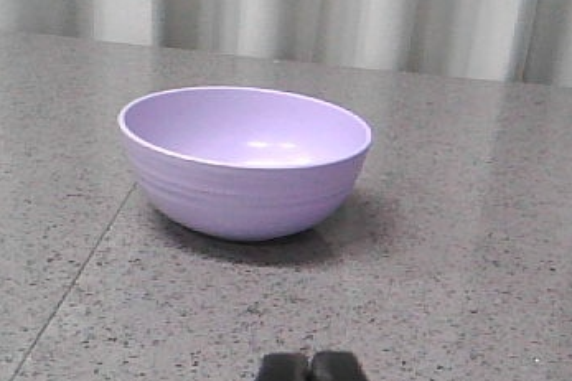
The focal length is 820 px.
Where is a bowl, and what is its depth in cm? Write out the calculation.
Position in the image: (220, 185)
Endpoints: (131, 163), (363, 163)
Apparent span = 363 − 131 = 232 px
True span ≈ 11.7 cm
Distance from the camera = focal length × true span ÷ apparent span = 820 × 11.7 ÷ 232 = 41.4 cm
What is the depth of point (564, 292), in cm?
41.8
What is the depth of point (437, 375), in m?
0.342
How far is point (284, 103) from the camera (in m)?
0.495
